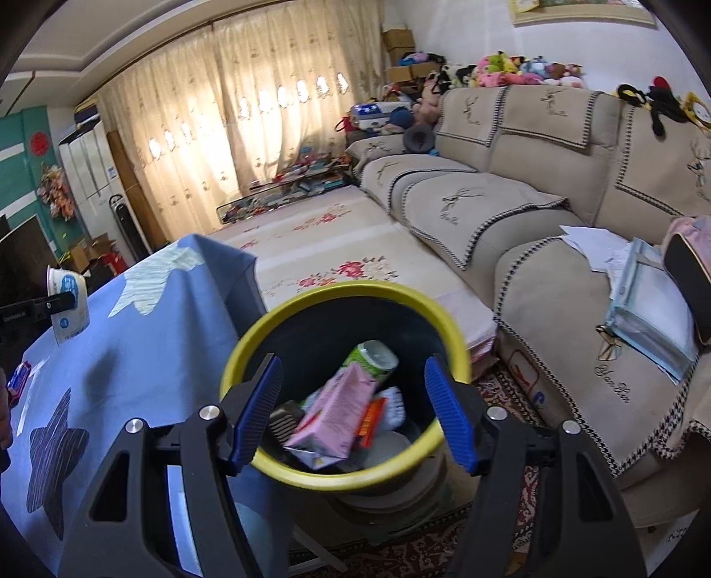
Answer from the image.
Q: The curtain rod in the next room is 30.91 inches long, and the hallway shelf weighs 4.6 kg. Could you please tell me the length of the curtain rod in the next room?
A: 30.91 inches
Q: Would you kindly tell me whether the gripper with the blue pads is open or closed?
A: The gripper is open.
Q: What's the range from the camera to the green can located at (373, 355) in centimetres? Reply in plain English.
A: 32.5 cm, roughly.
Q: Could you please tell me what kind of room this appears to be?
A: A cluttered living room
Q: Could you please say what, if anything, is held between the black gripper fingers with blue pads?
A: Nothing is held between those fingers.
